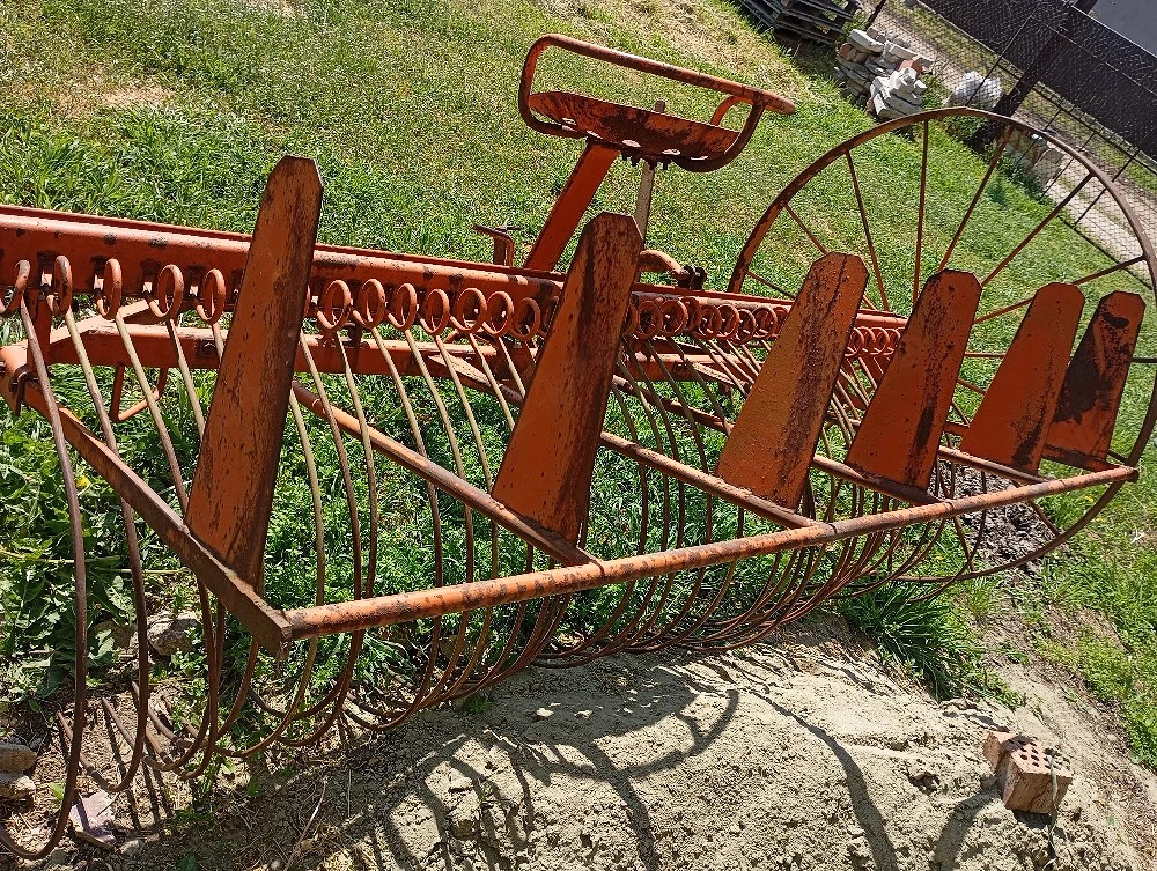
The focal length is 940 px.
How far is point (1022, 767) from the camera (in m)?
1.990
